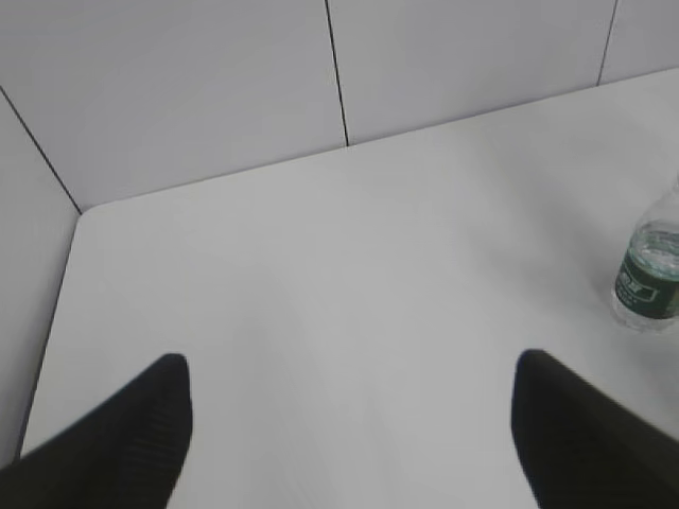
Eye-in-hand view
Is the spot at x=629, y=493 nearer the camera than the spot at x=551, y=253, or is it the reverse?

spot at x=629, y=493

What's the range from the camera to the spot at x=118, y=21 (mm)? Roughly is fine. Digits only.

609

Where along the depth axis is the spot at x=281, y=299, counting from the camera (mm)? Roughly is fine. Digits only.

583

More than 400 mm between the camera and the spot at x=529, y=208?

yes

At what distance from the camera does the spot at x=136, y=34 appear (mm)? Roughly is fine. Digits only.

621

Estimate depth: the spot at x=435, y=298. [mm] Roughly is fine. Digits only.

551

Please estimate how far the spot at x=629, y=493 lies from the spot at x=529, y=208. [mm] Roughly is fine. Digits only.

590

